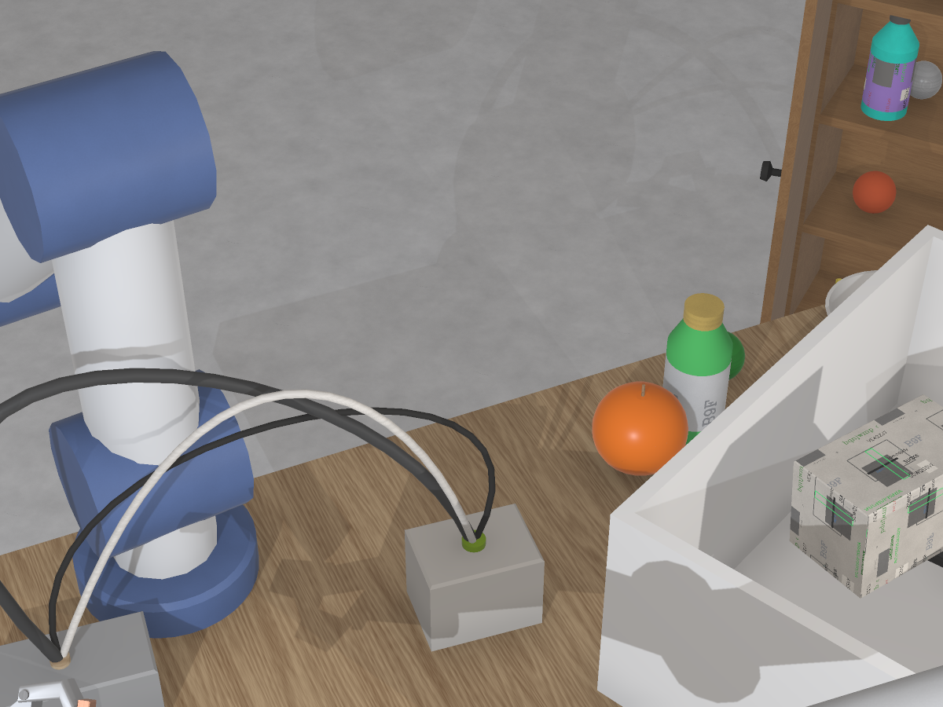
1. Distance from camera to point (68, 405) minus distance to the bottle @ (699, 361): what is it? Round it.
The depth of point (68, 405) exceeds that of the bottle @ (699, 361) by 1.4 m.
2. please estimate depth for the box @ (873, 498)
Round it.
Seen from the camera, the box @ (873, 498) lies at a depth of 1.0 m.
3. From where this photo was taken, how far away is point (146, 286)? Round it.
In this image, the depth of point (146, 286) is roughly 1.0 m.
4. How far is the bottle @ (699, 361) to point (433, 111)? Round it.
Measured in 3D, the distance from the bottle @ (699, 361) to point (433, 111) is 2.1 m.
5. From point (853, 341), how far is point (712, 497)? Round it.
From point (853, 341) to point (712, 497) it is 0.2 m.
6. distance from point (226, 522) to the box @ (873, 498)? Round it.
Straight-line distance, point (226, 522) to the box @ (873, 498): 0.5 m.
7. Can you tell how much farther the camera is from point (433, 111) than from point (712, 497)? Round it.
Depth-wise, point (433, 111) exceeds point (712, 497) by 2.2 m.
